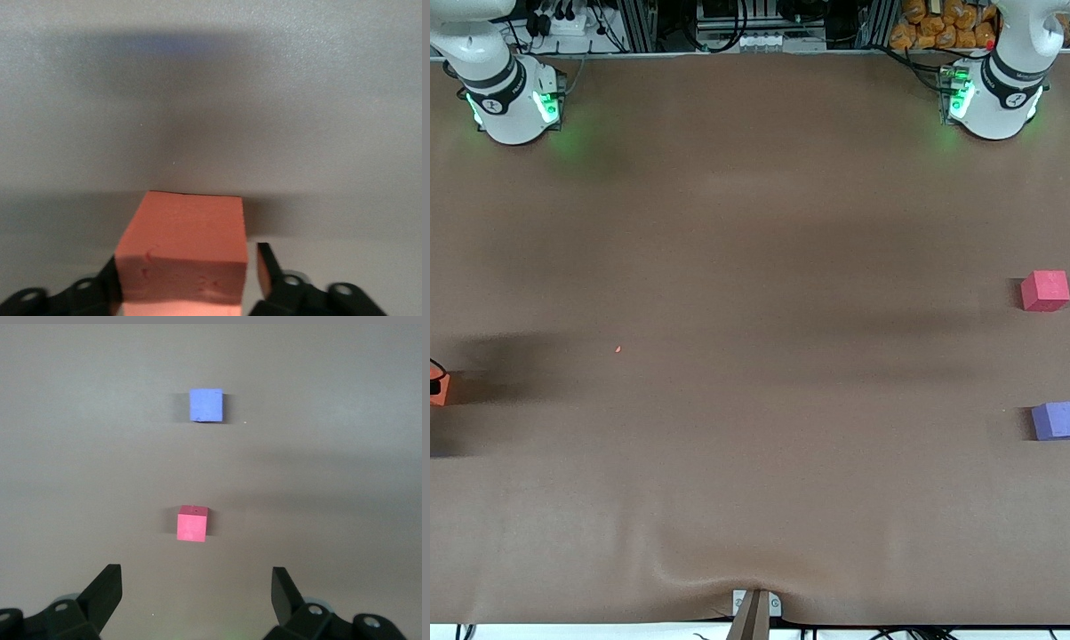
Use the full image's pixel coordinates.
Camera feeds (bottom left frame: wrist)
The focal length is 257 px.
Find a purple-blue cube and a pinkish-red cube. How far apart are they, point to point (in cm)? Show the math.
Purple-blue cube: pixel (206, 405), depth ≈ 48.4 cm
Pinkish-red cube: pixel (192, 525), depth ≈ 53.8 cm
Gap across the image ≈ 23.8 cm
Depth gap = 53.8 - 48.4 = 5.4 cm
Distance = sqrt(gap across the image^2 + depth gap^2) = sqrt(23.8^2 + 5.4^2) = 24.4 cm
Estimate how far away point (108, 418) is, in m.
0.548
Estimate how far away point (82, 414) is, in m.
0.547
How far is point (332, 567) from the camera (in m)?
0.617
